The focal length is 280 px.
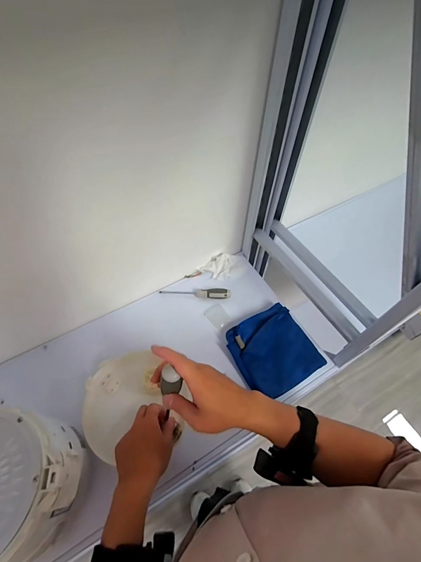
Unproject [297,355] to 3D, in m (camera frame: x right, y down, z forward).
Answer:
(0.194, 0.165, 0.622)

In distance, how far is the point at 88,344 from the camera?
679 mm

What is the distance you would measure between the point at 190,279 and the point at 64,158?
40.6cm

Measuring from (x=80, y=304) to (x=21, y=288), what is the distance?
129mm

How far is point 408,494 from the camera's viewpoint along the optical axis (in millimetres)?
239

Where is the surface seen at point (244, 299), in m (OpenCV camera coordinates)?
(0.092, 0.049, 0.744)

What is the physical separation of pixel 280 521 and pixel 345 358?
1.368 ft

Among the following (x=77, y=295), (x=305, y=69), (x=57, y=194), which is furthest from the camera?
(x=77, y=295)

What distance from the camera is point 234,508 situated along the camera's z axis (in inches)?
13.85

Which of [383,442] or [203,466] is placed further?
[203,466]

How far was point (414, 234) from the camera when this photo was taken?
0.38 metres

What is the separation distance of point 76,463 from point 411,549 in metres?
0.43

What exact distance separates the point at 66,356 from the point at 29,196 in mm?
362

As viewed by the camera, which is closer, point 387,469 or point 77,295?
point 387,469

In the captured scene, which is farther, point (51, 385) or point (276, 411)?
point (51, 385)

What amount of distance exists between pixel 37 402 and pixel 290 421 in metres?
0.52

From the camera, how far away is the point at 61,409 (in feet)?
1.91

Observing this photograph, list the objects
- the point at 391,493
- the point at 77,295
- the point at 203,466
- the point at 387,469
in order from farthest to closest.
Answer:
the point at 203,466 → the point at 77,295 → the point at 387,469 → the point at 391,493

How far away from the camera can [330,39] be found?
445 mm

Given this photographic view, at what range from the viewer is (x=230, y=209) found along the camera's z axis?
0.70 m

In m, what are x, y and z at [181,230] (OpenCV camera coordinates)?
(-0.073, -0.127, 0.707)

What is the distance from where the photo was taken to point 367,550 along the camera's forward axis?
0.708 ft

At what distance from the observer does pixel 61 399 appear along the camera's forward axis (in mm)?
598
